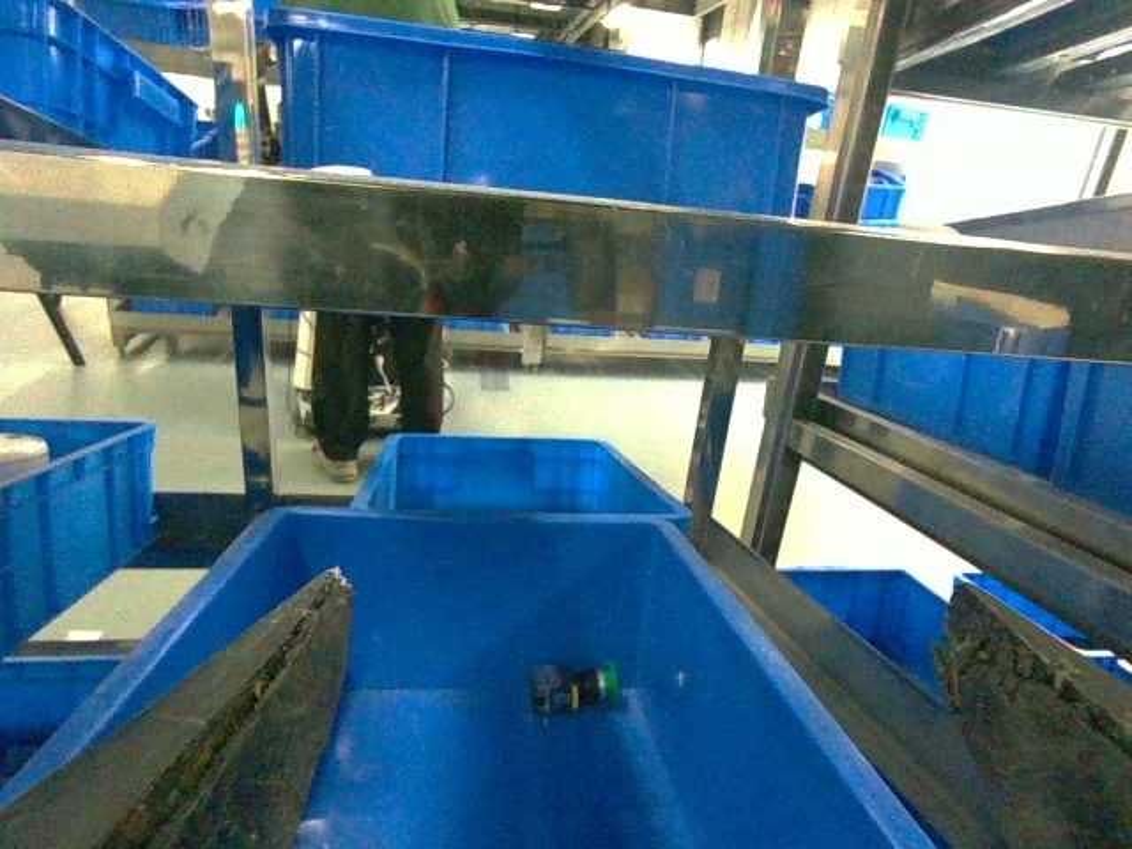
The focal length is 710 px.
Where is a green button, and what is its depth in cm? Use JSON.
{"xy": [579, 687], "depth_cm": 62.5}
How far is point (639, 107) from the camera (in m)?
0.636
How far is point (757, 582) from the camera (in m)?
0.931
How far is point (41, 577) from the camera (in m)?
0.706
